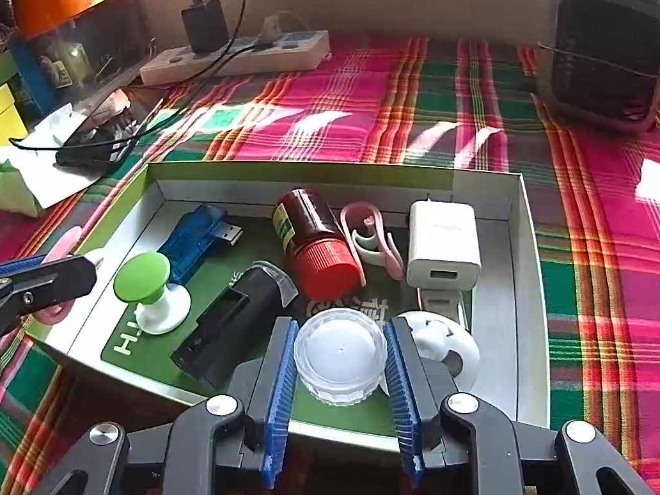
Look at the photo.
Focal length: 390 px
To slide the white charger toward the red cap at <326, 267>, which way should I push it, right or left, from the camera's view?
Left.
Would tapping the box at <504, 305> from the right move it closer to the middle of the image?
Yes.
Which direction, right or left, is a sideways-moving arm going if it passes over the white charger before the red cap at <326, 267>?
Left.
